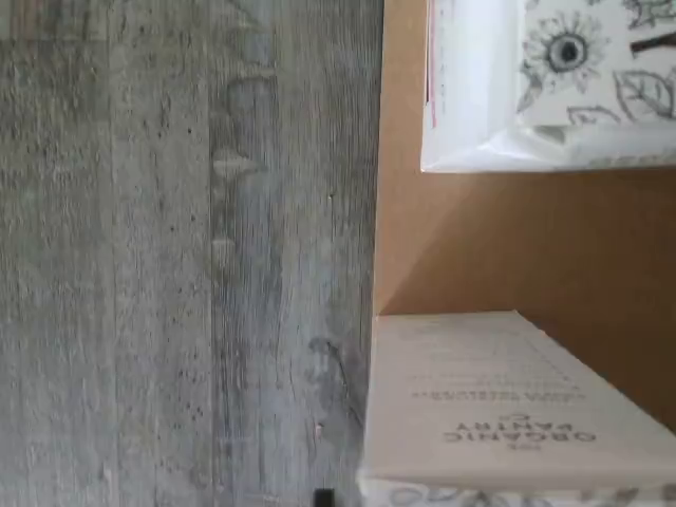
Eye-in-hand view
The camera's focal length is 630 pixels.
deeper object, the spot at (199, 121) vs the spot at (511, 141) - The spot at (199, 121)
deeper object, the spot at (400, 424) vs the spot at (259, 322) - The spot at (259, 322)
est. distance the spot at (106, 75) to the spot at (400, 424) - 29 cm
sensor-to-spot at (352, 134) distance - 36 cm
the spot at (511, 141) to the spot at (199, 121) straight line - 27 cm
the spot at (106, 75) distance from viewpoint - 35 cm
